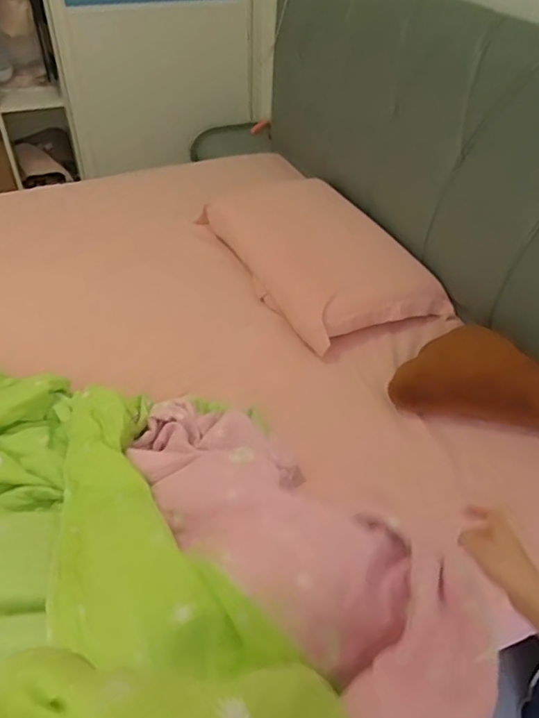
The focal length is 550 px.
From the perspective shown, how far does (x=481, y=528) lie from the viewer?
597 mm

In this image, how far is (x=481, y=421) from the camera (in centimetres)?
118.4

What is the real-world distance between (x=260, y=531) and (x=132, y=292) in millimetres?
801

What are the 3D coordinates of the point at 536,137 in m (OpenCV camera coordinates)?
(0.557, -0.463, 1.154)

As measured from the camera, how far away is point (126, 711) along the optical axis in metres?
0.270

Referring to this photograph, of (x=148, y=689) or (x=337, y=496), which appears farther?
(x=337, y=496)

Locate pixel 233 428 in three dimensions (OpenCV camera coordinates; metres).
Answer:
(-0.067, 0.128, 1.013)

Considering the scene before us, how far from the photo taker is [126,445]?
967mm

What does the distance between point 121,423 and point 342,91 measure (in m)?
1.444

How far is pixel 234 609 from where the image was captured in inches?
25.59

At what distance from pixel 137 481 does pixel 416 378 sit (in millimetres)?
614

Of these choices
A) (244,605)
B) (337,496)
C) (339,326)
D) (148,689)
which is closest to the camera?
(148,689)

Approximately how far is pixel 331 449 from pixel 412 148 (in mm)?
985

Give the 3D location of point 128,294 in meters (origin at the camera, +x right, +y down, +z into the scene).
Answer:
(-0.346, -0.157, 1.352)

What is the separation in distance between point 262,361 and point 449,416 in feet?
1.392

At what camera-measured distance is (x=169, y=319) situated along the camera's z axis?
4.280ft

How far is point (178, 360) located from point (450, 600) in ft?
2.789

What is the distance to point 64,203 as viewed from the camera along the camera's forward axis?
1.960m

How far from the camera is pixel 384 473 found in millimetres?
1102

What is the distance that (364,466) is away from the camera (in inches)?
43.87

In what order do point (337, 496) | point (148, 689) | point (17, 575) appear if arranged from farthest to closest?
point (337, 496) > point (17, 575) > point (148, 689)

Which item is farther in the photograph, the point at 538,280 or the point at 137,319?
the point at 538,280

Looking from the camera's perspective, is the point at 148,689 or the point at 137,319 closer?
the point at 148,689
